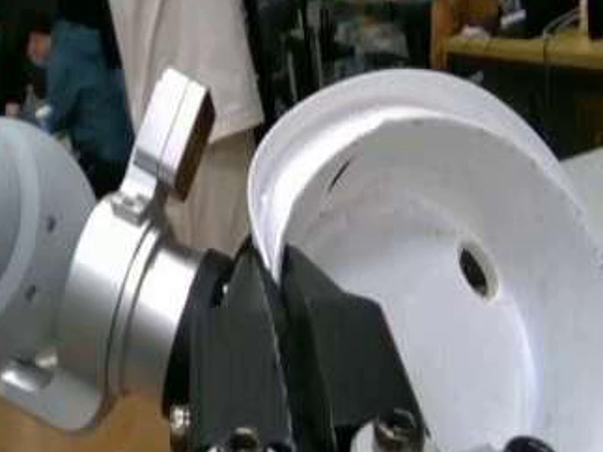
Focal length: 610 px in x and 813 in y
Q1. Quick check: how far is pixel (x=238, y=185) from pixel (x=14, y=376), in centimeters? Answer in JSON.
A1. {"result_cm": 105.0}

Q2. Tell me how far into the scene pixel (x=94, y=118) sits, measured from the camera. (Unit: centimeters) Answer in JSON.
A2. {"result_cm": 265.8}

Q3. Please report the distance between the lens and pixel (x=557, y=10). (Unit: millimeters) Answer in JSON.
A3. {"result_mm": 1874}

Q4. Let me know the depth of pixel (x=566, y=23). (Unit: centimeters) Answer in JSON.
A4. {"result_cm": 184.6}

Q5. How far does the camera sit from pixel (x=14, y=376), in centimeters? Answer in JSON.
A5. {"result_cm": 26.3}

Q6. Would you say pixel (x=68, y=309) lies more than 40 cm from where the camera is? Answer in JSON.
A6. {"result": false}

